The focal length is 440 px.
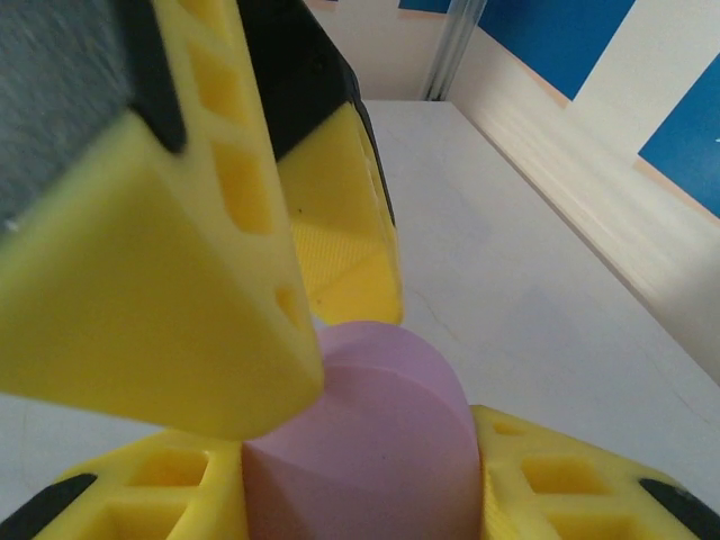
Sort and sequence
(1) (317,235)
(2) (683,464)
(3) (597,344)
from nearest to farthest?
(1) (317,235), (2) (683,464), (3) (597,344)

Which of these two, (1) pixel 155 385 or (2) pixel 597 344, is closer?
(1) pixel 155 385

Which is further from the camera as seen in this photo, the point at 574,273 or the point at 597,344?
the point at 574,273

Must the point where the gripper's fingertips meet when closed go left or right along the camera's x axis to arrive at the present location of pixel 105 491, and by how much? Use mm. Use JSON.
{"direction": "left", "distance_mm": 35}

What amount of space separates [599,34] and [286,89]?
0.631m

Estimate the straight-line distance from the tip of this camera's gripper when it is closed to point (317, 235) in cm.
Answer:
5.1

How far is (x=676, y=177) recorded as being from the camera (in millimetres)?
518

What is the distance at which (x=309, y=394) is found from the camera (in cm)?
6.1

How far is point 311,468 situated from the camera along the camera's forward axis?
0.218 feet

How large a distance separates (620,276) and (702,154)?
17.3cm

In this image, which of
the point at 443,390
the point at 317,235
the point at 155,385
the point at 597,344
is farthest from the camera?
the point at 597,344

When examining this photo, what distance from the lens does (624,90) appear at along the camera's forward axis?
0.556m

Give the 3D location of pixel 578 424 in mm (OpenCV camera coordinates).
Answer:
(208, 146, 413)

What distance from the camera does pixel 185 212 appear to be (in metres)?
0.036

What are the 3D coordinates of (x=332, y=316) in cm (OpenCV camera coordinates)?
(-0.7, 1.3, 12.0)

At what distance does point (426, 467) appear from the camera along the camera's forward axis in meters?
0.066

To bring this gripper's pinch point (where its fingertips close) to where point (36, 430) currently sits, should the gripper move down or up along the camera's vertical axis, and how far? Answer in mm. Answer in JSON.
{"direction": "down", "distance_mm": 79}

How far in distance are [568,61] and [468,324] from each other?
42.4 centimetres

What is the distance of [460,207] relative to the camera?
602 mm

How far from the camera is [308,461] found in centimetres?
6.7

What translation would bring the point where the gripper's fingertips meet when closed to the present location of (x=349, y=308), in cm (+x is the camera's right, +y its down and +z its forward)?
(-0.4, -2.3, 2.4)

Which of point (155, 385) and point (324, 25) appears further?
point (324, 25)

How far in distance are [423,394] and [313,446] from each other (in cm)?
1.8

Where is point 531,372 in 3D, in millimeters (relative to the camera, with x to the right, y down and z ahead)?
(174, 103, 441)

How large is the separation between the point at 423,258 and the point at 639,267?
29.4cm

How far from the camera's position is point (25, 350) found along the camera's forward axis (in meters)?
0.041

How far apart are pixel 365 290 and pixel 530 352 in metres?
0.394
